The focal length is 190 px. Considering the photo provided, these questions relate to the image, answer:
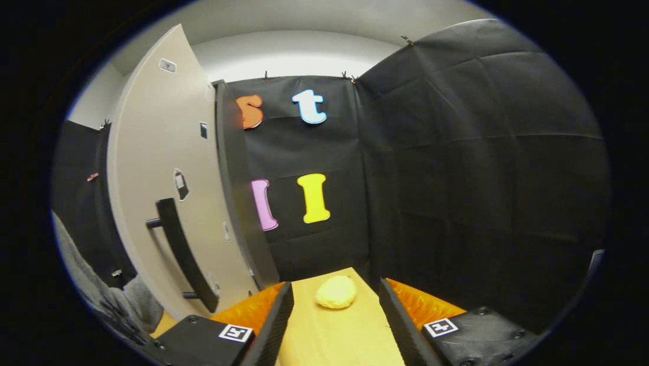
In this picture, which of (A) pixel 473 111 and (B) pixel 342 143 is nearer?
(A) pixel 473 111

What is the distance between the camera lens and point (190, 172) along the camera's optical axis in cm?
22.1

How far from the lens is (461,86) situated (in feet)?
1.541

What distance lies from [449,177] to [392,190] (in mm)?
325

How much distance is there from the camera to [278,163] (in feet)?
3.019

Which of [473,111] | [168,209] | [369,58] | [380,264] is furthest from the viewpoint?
[369,58]

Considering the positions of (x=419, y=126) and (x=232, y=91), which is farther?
(x=232, y=91)

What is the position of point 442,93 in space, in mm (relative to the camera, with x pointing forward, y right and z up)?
(556, 446, 405)

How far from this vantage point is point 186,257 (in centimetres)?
11.9

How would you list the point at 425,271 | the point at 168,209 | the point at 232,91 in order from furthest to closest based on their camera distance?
the point at 232,91, the point at 425,271, the point at 168,209

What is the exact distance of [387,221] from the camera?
3.034 ft

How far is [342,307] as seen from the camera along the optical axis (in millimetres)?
509

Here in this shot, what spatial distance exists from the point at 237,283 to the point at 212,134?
1.130ft

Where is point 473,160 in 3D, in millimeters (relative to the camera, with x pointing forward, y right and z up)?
(492, 499, 98)

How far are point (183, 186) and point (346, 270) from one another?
822 mm

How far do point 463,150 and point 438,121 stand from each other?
0.542ft

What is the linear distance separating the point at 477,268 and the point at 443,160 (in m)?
0.483

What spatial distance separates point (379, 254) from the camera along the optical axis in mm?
986

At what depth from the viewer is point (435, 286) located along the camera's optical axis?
2.015 ft

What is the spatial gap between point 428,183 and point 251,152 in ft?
2.682

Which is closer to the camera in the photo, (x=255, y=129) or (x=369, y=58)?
(x=255, y=129)

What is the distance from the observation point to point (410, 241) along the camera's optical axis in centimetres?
78.0

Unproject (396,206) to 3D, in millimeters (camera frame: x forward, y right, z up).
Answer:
(860, 348, -127)
